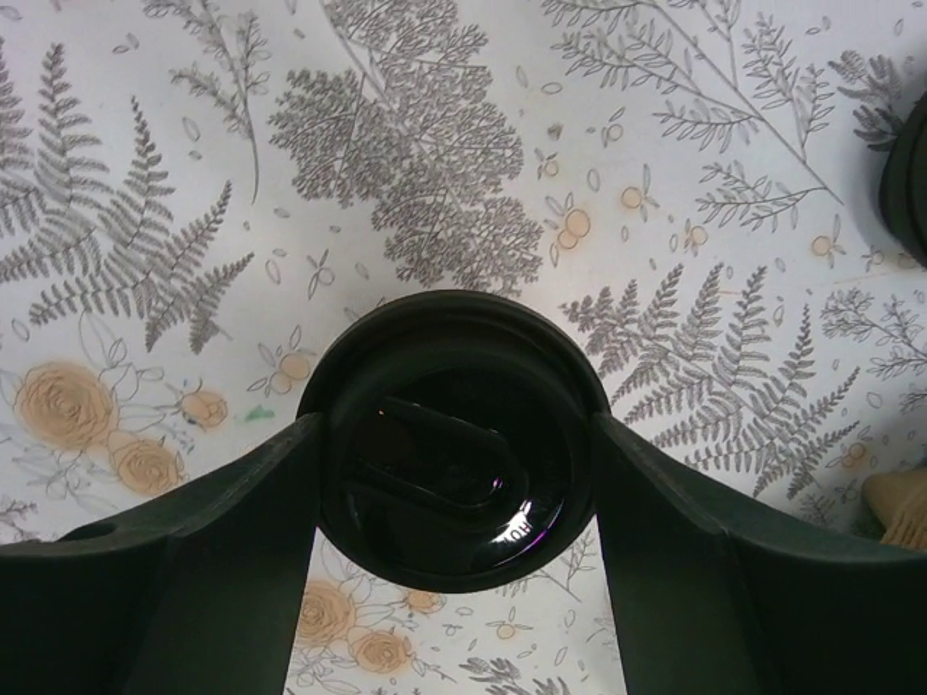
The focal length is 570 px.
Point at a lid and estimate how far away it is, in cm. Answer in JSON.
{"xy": [458, 398], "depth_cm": 14.2}
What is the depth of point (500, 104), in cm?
21.8
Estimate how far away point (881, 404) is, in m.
0.269
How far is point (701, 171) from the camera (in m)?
0.231
